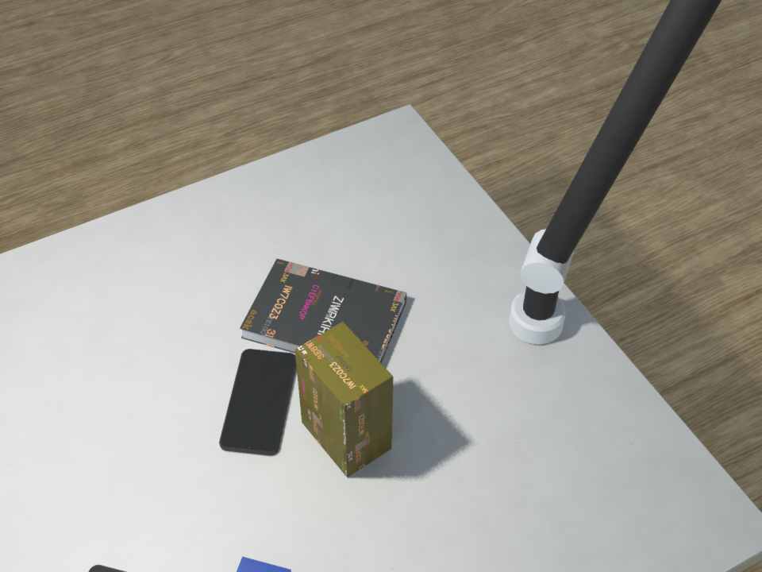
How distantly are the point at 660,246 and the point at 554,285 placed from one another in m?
1.198

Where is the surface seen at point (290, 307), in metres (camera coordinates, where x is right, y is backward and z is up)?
(-0.119, -1.407, -0.027)

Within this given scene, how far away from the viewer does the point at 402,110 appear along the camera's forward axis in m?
1.688

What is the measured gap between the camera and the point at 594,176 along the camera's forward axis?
1.167 metres

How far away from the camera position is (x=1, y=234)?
2.436 metres

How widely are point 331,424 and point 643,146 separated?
1651 millimetres

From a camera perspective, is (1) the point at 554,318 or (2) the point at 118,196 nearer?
(1) the point at 554,318

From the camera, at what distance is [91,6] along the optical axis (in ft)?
9.785

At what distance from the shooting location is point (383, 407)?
1212 millimetres

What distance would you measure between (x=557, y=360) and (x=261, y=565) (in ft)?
1.547

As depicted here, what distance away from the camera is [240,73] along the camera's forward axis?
2.803m

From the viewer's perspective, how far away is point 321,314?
140.0cm

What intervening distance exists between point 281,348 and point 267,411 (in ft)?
0.336

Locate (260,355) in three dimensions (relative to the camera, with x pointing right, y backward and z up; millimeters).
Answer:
(-153, -1373, -88)

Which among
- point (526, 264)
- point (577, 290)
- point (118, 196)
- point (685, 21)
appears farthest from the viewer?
point (118, 196)

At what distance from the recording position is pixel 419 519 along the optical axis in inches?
48.69

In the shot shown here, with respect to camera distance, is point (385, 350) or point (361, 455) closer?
point (361, 455)
